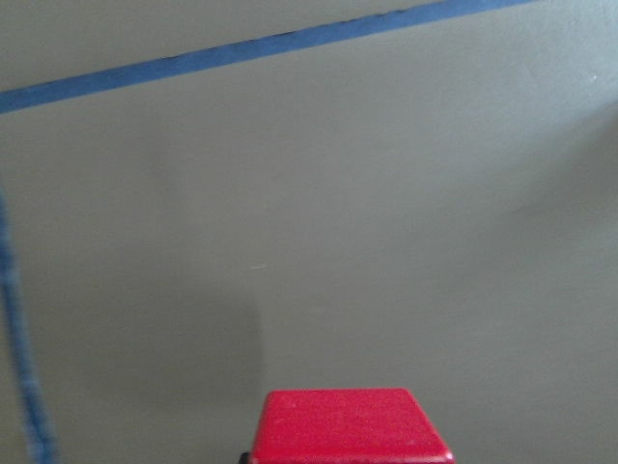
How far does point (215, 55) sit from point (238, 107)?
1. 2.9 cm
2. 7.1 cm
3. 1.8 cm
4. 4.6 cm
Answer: 1.
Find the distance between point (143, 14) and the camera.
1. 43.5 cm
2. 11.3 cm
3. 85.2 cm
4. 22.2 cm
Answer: 4.
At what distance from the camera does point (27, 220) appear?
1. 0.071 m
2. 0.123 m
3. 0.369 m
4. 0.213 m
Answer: 4.
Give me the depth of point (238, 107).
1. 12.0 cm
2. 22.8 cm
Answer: 2.
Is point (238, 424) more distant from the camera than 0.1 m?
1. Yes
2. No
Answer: 1.
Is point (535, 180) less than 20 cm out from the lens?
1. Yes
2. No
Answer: 2.
